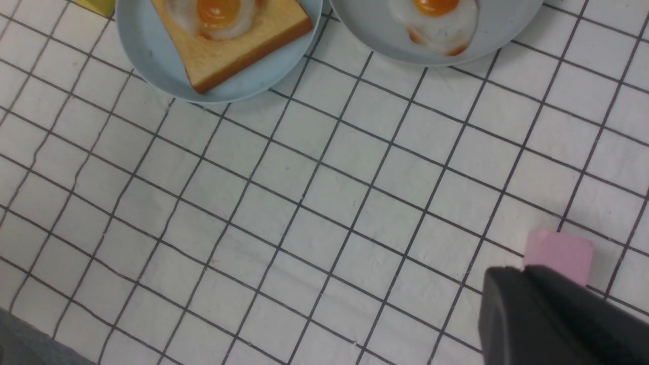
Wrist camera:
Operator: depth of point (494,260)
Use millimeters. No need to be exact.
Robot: Roughly 361 mm from the viewpoint.
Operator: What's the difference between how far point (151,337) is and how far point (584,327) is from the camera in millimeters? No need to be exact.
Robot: 301 mm behind.
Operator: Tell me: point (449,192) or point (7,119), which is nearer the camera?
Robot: Point (449,192) is closer.
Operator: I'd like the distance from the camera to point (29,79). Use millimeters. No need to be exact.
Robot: I'd say 443 mm.
